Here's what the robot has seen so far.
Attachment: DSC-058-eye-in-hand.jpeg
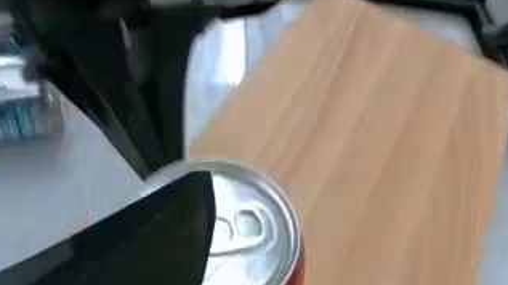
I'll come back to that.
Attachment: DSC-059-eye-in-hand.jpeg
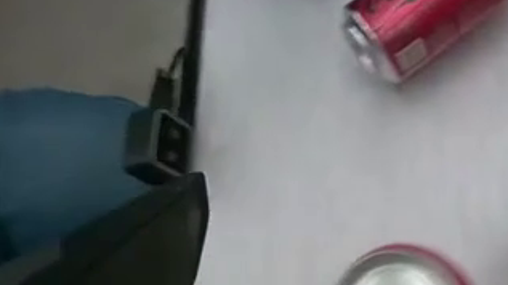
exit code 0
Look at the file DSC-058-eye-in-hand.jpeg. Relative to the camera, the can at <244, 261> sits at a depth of 170mm.
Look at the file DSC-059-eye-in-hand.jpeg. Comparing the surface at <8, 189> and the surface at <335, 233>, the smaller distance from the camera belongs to the surface at <335, 233>.
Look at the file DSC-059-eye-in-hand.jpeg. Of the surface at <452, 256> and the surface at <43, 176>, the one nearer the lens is the surface at <452, 256>.
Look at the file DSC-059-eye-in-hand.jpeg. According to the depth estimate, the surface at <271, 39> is 440mm from the camera.
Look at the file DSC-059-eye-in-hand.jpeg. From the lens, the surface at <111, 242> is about 76mm away.
